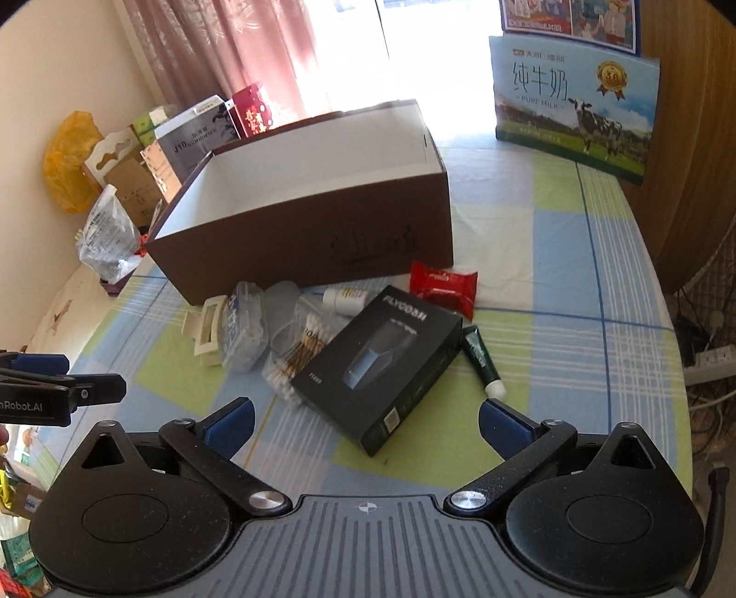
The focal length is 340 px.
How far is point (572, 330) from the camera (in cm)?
28.4
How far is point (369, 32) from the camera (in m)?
1.20
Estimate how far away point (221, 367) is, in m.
0.35
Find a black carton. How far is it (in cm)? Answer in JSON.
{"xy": [381, 363], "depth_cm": 26.1}
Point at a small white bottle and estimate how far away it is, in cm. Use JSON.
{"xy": [345, 296], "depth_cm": 34.1}
